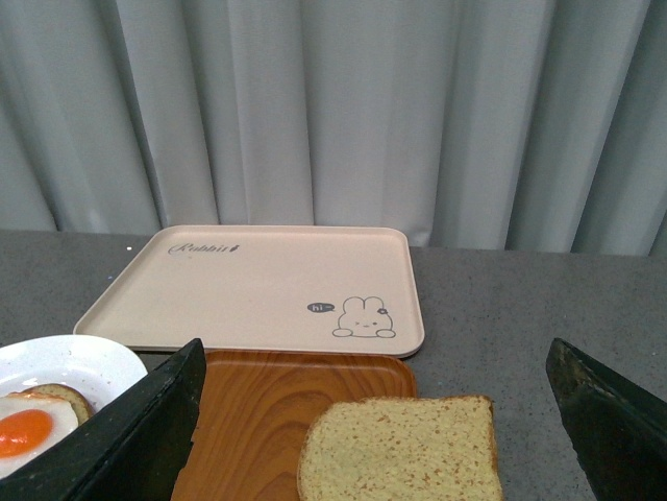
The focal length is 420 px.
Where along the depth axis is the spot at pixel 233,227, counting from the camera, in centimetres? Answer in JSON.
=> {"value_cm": 64}
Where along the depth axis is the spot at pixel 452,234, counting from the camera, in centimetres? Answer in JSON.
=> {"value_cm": 63}
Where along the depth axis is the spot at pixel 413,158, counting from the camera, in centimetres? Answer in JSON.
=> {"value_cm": 56}
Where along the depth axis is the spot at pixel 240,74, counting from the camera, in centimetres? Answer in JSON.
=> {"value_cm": 50}
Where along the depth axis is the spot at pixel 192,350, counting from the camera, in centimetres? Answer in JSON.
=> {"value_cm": 9}
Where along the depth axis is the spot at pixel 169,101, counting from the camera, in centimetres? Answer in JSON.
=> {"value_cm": 53}
